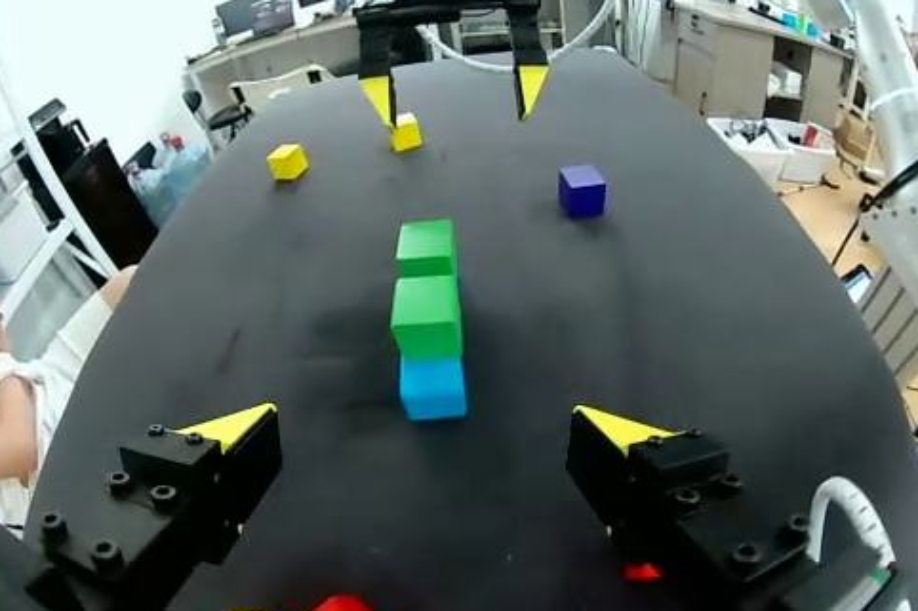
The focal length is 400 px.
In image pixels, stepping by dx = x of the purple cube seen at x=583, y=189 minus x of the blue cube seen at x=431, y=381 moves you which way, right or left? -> right
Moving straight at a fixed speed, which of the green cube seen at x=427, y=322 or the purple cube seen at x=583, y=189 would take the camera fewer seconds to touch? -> the green cube
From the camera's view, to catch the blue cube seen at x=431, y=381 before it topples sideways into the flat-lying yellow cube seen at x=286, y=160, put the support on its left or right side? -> left
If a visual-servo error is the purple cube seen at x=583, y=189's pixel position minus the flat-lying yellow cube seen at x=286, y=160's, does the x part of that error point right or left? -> right
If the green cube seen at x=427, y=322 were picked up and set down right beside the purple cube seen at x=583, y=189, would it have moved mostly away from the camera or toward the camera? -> away from the camera
